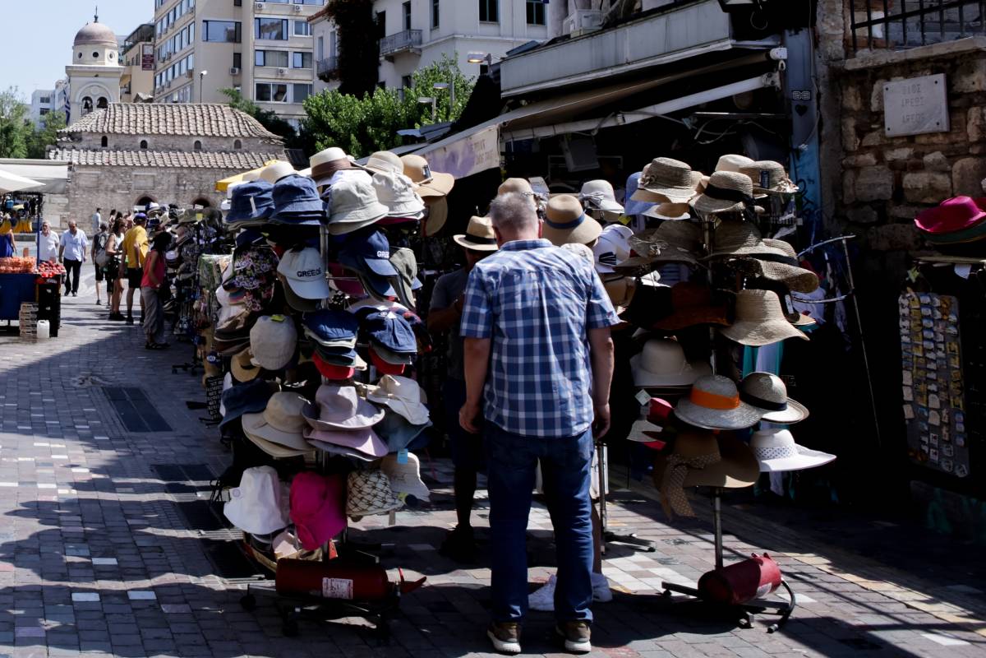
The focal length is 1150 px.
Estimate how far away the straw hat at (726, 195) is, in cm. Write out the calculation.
Edge pixels: (693, 200), (753, 200)
Real span ≈ 27.8 cm
Span in the image = 753 - 693 = 60 px
Depth = focal length * real span / span in the image = 1150 * 27.8 / 60 = 532.8 cm
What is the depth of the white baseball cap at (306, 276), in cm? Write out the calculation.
Edge pixels: (306, 246), (306, 299)
Real span ≈ 23.2 cm
Span in the image = 299 - 246 = 53 px
Depth = focal length * real span / span in the image = 1150 * 23.2 / 53 = 503.4 cm
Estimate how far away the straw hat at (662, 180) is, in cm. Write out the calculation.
Edge pixels: (639, 179), (700, 179)
Real span ≈ 29.8 cm
Span in the image = 700 - 639 = 61 px
Depth = focal length * real span / span in the image = 1150 * 29.8 / 61 = 561.8 cm
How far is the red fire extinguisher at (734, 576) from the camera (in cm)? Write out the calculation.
Edge pixels: (701, 597), (780, 568)
Real span ≈ 37.4 cm
Span in the image = sqrt((780 - 701)^2 + (597 - 568)^2) = 84 px
Depth = focal length * real span / span in the image = 1150 * 37.4 / 84 = 512.0 cm
